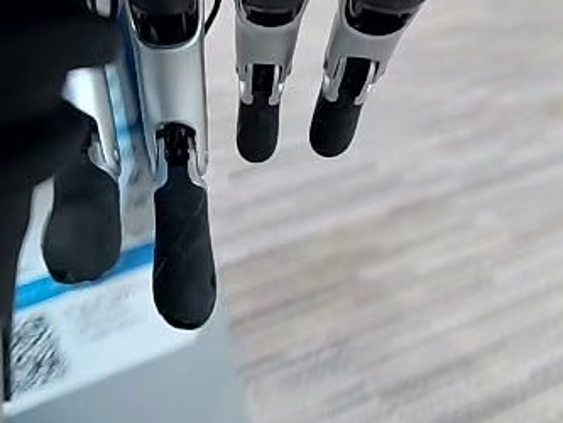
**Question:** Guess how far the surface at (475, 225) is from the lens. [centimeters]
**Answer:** I'd say 107.8 cm.

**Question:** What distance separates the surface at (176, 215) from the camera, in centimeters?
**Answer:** Around 10.6 cm.

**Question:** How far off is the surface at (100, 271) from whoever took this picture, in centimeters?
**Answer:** The surface at (100, 271) sits about 10.3 cm away.

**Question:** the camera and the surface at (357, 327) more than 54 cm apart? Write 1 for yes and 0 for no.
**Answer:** 1

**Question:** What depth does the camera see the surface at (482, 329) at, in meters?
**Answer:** The surface at (482, 329) sits about 0.828 m away.

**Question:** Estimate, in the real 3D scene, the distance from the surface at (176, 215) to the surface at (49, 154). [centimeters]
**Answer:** Around 4.7 cm.

